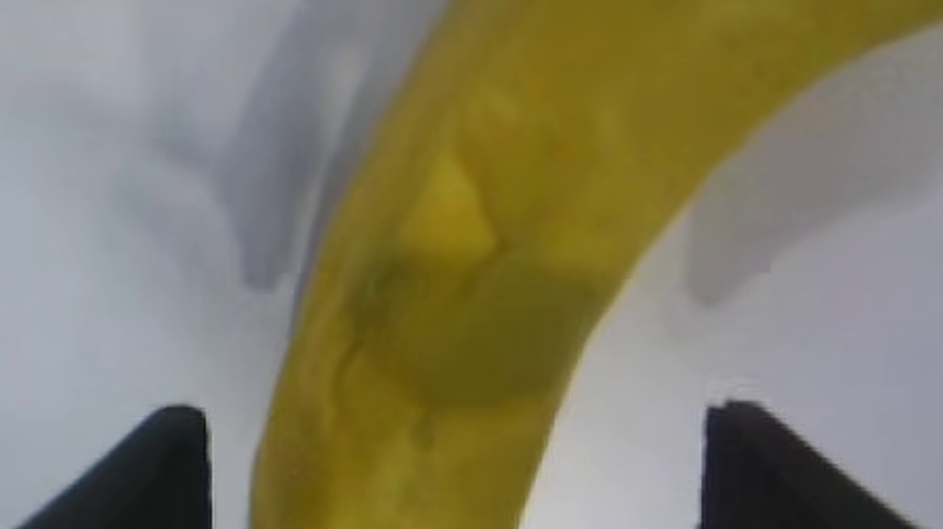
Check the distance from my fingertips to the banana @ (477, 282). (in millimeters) 27 millimeters.
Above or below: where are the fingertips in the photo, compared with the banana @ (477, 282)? Below.
